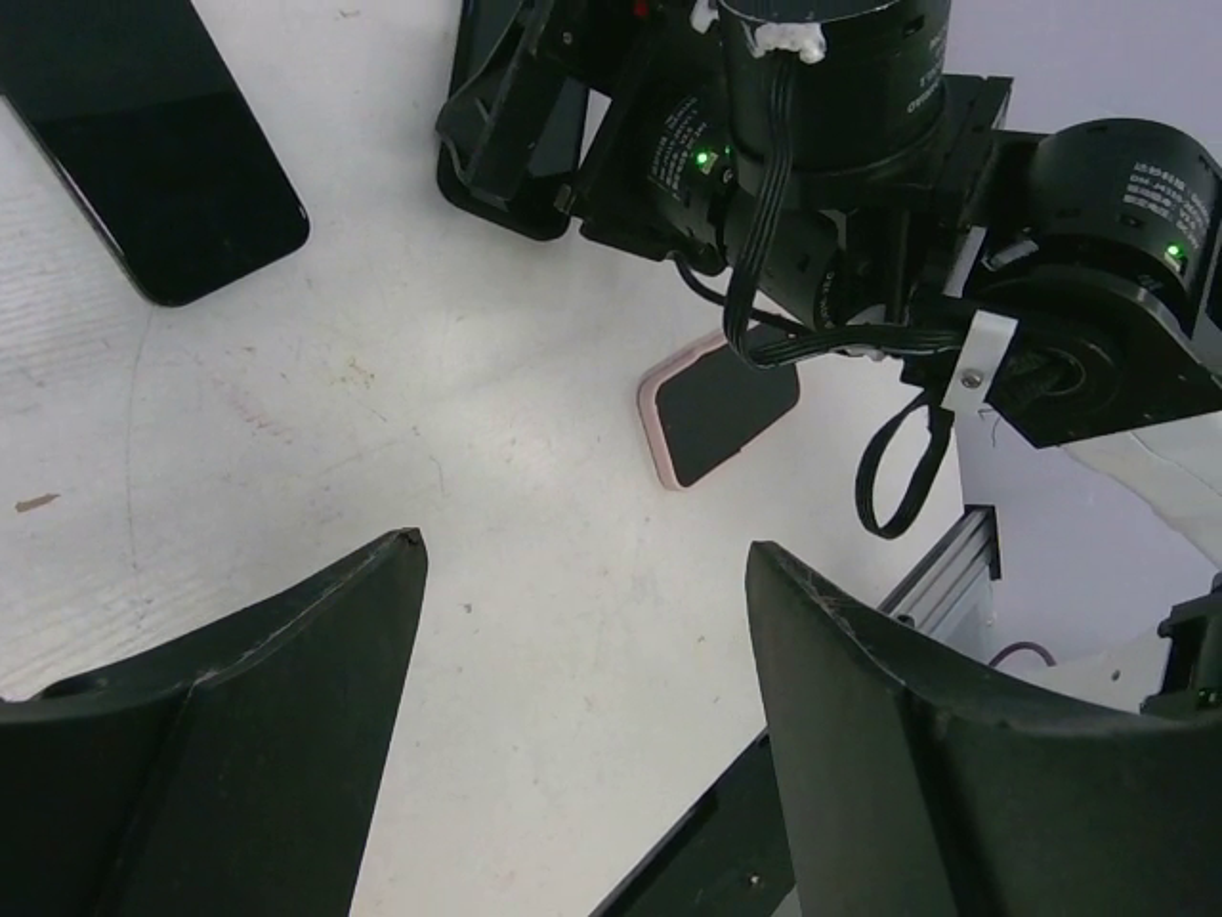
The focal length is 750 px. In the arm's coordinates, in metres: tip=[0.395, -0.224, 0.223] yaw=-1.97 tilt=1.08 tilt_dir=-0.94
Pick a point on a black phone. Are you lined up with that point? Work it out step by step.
Black phone: pixel (531, 214)
Spot straight below the gripper: (243, 496)
Error right in the picture ≈ 0.133 m
Error up in the picture ≈ 0.137 m
Picture right, in the arm's axes = (cos(yaw), sin(yaw)) = (cos(-1.97), sin(-1.97)) = (-0.389, -0.921)
Picture up, in the arm's axes = (-sin(yaw), cos(yaw)) = (0.921, -0.389)
Move = error right · picture right + error up · picture up = 0.133 · (-0.389, -0.921) + 0.137 · (0.921, -0.389) = (0.074, -0.176) m
Goal = tip + move = (0.395, -0.224) + (0.074, -0.176) = (0.469, -0.400) m
Length of the move = √(0.074² + (-0.176)²) = 0.191 m
Lined up (within 0.02 m)? 0.191 ≥ 0.02, so no
